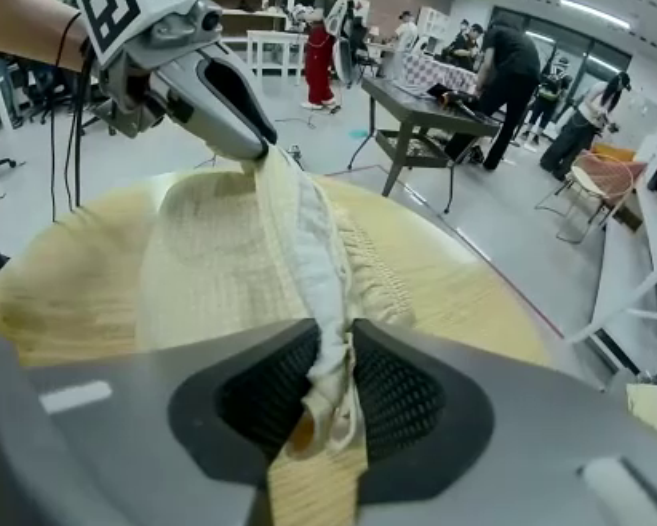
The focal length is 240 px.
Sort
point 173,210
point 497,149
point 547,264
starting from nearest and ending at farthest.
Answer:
point 173,210 < point 547,264 < point 497,149

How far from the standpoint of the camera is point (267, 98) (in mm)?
2400

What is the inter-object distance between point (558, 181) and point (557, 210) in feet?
3.34

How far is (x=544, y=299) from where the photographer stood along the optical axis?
115.5cm

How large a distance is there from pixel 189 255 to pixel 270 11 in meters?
4.26

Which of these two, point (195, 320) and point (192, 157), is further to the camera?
point (192, 157)

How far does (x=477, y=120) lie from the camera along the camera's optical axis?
903 mm

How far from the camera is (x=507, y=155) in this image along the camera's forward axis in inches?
94.94

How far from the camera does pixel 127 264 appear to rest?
0.567 ft

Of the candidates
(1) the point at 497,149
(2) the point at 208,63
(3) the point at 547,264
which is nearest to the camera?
(2) the point at 208,63

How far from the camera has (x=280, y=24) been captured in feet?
8.81

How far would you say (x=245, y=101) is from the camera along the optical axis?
0.582 ft

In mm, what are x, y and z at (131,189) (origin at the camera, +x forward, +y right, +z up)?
(231, -232, 72)

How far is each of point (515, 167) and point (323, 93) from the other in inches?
97.72

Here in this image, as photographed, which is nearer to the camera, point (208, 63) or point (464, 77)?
point (208, 63)

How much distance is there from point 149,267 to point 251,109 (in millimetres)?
160

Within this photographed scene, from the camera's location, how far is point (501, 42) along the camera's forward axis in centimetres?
108.4

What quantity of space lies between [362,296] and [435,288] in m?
0.08

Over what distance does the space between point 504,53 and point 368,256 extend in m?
2.24

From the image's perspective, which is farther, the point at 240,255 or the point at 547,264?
the point at 547,264

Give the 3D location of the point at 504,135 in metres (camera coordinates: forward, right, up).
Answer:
(1.680, 1.643, 1.099)

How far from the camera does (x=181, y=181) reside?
24.7 centimetres

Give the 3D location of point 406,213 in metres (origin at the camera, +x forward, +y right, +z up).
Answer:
(0.296, 0.101, 0.061)
